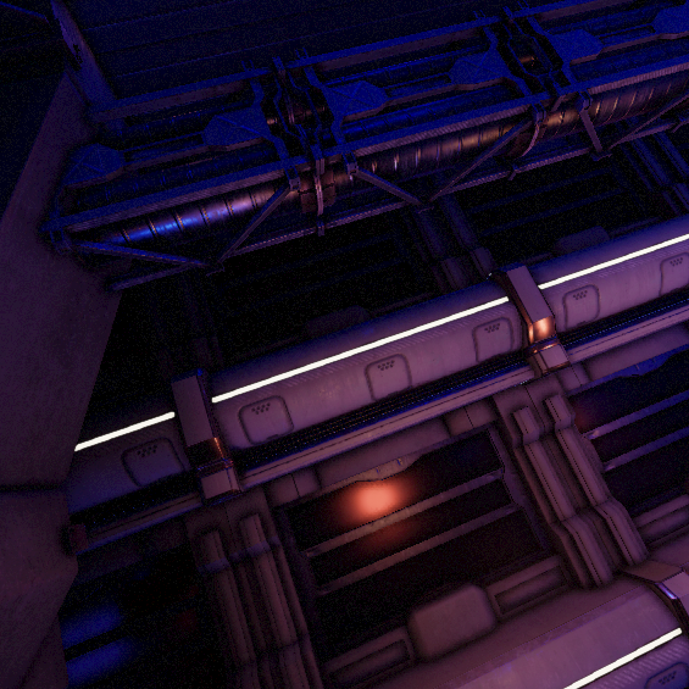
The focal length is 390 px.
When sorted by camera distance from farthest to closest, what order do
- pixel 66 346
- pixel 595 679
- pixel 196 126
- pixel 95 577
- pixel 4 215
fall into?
pixel 95 577, pixel 595 679, pixel 196 126, pixel 66 346, pixel 4 215

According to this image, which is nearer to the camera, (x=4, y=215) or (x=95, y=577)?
(x=4, y=215)

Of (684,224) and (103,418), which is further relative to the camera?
(684,224)

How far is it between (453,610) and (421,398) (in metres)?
3.00

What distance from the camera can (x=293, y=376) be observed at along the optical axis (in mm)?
5392

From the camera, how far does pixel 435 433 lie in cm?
634

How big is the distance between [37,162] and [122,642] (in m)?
6.08

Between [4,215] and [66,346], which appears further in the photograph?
[66,346]

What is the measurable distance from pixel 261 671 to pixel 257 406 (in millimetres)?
3441

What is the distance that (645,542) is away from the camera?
5.86m

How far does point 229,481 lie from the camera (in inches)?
196

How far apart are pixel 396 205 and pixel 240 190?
5.94 feet

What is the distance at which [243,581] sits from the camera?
5371mm

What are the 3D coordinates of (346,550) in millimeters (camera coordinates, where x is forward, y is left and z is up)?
(5847, -42, -3175)

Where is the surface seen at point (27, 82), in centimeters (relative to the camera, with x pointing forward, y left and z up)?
(328, 255, 210)

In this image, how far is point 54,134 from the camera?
10.8 ft

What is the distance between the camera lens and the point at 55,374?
139 inches

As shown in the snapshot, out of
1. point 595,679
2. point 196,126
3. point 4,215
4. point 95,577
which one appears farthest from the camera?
point 95,577

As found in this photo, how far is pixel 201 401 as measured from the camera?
5114 millimetres

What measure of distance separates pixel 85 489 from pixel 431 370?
4.84 m

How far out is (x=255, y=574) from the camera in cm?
540

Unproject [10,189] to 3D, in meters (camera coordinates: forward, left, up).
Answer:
(2.95, 2.45, 1.13)

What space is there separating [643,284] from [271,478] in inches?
255
